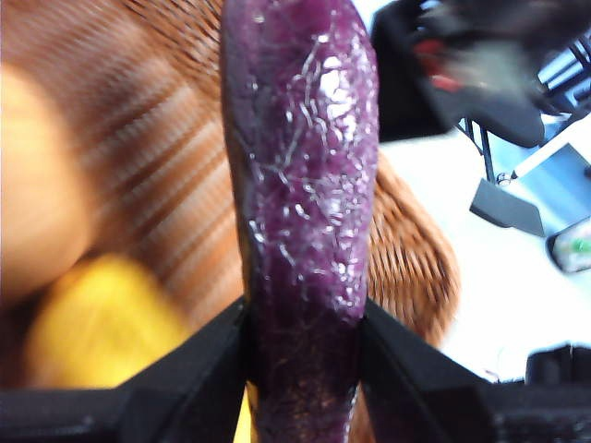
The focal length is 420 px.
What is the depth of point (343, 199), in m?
0.10
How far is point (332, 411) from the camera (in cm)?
11.4
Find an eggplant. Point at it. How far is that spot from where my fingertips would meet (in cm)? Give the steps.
Where the fingertips would meet: at (302, 306), depth ~ 13.3 cm
Eggplant: at (298, 57), depth ~ 8.3 cm
Ahead = object depth - fingertip depth = 8.3 - 13.3 = -5.0 cm
Right of the fingertips ~ -0.1 cm
Down from the fingertips ~ -5.9 cm
Straight-line distance = sqrt(ahead**2 + right**2 + down**2) = sqrt((-5.0)**2 + (-0.1)**2 + (-5.9)**2) = 7.7 cm
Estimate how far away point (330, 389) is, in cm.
11.1
